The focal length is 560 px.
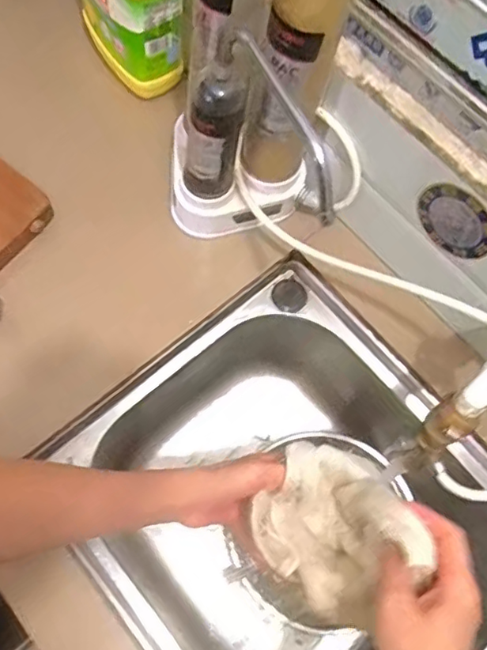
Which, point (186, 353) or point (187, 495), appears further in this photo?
point (186, 353)

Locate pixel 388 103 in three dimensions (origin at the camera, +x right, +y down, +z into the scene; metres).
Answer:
(0.123, -0.190, 0.496)

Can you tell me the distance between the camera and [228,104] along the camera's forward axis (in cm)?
46.5

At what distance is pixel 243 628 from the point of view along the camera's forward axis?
0.703m

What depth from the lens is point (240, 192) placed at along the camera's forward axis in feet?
1.898

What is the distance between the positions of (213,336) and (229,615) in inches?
14.36

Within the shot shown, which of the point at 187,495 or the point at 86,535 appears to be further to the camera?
the point at 187,495

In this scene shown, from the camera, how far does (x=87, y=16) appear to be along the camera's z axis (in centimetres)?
62.5

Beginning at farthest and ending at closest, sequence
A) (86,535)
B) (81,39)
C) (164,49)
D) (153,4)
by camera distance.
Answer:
(81,39) → (164,49) → (153,4) → (86,535)

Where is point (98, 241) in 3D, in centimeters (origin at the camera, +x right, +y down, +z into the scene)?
(-17.1, -9.7, 64.8)

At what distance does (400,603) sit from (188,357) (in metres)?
0.309

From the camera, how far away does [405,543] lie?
42.3 centimetres

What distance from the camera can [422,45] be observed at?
0.493 meters

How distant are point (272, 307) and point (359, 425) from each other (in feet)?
0.754

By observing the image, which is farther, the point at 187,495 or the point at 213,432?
the point at 213,432

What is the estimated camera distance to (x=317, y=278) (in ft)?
2.056

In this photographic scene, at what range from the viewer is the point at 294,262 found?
62.7 centimetres

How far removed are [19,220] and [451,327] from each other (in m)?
0.467

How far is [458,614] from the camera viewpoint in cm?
38.2

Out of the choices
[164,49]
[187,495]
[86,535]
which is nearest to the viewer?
[86,535]

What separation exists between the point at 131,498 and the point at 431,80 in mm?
423

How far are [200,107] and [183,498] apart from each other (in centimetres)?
33.3

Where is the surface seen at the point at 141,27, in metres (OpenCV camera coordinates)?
(-0.103, -0.297, 0.557)
